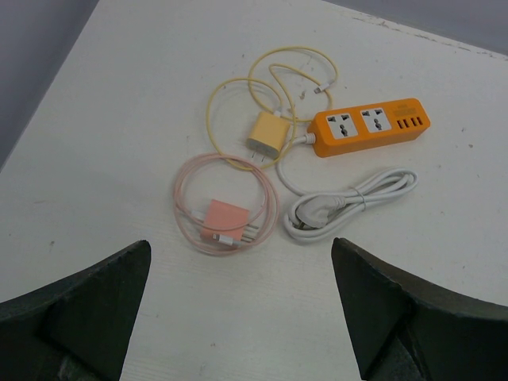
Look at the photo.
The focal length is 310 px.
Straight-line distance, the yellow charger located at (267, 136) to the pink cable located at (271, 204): 8 cm.
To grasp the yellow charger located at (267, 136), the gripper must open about 4 cm.
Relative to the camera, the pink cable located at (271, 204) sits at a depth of 36 cm.
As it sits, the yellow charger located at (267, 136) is 3 cm tall.
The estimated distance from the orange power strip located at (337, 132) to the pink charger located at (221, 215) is 18 cm.
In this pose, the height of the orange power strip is 3 cm.
